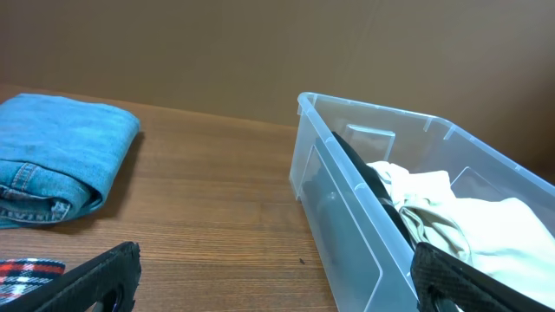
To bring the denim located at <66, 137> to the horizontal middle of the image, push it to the right.
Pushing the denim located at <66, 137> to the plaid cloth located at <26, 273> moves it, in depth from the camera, closer
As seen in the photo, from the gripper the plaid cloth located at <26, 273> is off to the left.
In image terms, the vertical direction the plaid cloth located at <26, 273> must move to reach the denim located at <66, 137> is up.
